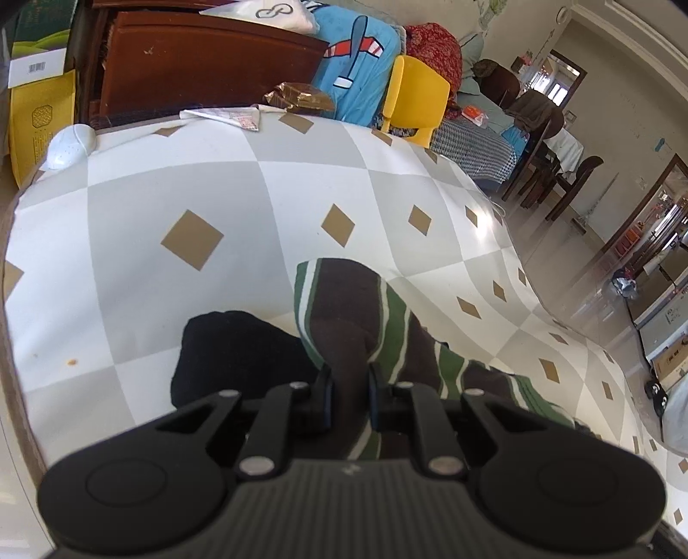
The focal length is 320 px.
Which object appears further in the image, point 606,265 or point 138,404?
point 606,265

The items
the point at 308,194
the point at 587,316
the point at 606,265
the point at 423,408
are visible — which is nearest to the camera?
the point at 423,408

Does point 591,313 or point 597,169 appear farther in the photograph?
point 597,169

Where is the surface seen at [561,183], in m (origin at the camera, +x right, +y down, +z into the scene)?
(1.918, -1.033, 2.331)

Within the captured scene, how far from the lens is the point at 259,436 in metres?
0.070

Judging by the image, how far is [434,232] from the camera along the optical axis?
0.543 meters

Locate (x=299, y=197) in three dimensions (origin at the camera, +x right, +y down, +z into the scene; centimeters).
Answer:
(-6.0, -11.6, 35.8)

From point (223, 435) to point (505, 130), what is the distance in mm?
2175

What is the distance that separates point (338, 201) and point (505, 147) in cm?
168.5

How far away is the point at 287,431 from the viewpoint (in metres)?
0.074

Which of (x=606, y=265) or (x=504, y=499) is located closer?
(x=504, y=499)

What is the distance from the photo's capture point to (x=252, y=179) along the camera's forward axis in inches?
12.47

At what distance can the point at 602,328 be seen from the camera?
1668mm

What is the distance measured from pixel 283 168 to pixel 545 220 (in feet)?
9.297

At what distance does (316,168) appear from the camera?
388 millimetres

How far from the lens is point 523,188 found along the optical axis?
2.294 metres

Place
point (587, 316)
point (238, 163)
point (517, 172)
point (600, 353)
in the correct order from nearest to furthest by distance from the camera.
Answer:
point (238, 163) < point (600, 353) < point (587, 316) < point (517, 172)

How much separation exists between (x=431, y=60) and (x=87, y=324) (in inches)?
53.25

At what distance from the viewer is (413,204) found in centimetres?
52.5

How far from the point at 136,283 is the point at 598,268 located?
381.1 cm

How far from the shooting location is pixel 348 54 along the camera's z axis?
0.522 m

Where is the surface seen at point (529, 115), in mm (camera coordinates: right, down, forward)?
(1185, -1202, 1627)

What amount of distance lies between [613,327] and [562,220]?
72.25 inches
